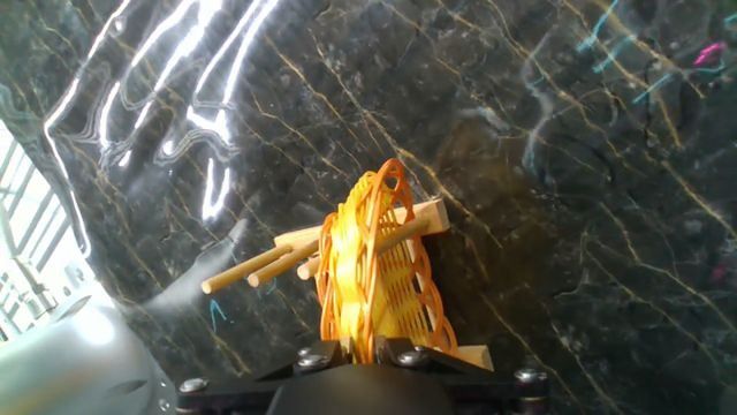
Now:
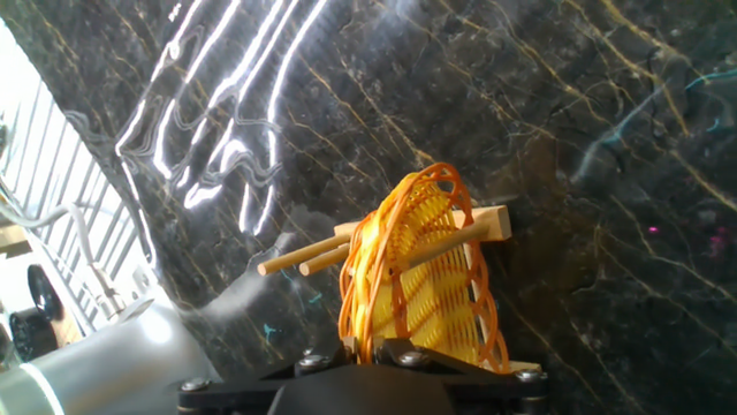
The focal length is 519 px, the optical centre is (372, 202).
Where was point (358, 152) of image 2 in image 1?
[333, 147]
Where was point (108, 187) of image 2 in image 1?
[34, 172]
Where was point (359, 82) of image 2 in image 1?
[337, 73]
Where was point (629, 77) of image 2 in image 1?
[625, 87]
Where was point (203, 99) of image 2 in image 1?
[151, 80]
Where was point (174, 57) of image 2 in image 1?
[118, 31]
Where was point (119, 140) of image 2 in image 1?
[48, 119]
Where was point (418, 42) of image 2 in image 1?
[405, 35]
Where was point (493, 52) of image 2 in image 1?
[485, 52]
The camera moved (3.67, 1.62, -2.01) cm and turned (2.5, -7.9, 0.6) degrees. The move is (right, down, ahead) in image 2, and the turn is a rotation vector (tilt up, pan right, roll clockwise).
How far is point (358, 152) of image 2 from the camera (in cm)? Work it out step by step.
Same point in image 1: (333, 147)
Lens distortion: small
Corrected for the turn = (333, 147) rotated by (-2.5, 7.9, -0.6) degrees = (404, 170)
Parallax in x = 404 - 358 = 46 px
Pixels from centre = 404 - 372 = 32 px
Depth = (focal length * move right - pixels from centre * move ahead) / parallax = (519 * 3.67 - 32 * (-2.01)) / 46 = (1904.73 - (-64.32)) / 46 = 1969.05 / 46 = 42.8 cm
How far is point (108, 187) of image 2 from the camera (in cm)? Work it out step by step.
Same point in image 1: (34, 172)
Lens distortion: small
Corrected for the turn = (34, 172) rotated by (-2.5, 7.9, -0.6) degrees = (128, 199)
Parallax in x = 128 - 108 = 20 px
Pixels from centre = 128 - 372 = -244 px
Depth = (focal length * move right - pixels from centre * move ahead) / parallax = (519 * 3.67 - (-244) * (-2.01)) / 20 = (1904.73 - 490.44) / 20 = 1414.29 / 20 = 70.7 cm
